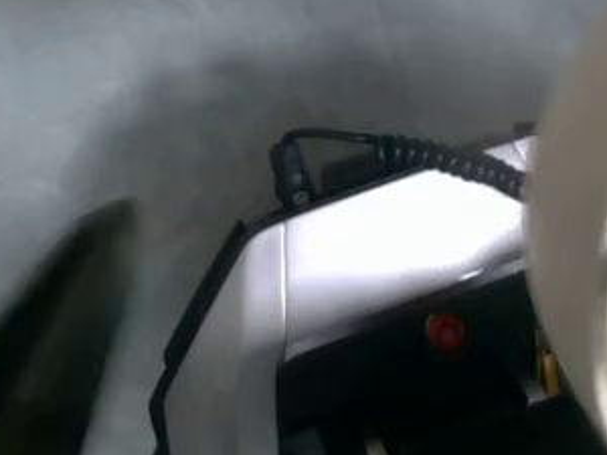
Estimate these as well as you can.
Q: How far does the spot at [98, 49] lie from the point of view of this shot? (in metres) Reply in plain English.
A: From the viewpoint of this photo, the spot at [98, 49] is 0.632 m away.
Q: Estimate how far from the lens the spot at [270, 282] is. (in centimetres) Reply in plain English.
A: From where the picture was taken, the spot at [270, 282] is about 44.8 cm away.
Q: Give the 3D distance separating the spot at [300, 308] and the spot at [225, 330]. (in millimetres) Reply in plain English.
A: The spot at [300, 308] and the spot at [225, 330] sit about 54 mm from each other.
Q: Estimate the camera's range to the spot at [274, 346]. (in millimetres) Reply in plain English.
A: The camera sees the spot at [274, 346] at a depth of 455 mm.
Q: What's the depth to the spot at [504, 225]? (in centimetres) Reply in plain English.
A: The spot at [504, 225] has a depth from the camera of 46.2 cm.
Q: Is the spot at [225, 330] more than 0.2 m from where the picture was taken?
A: Yep
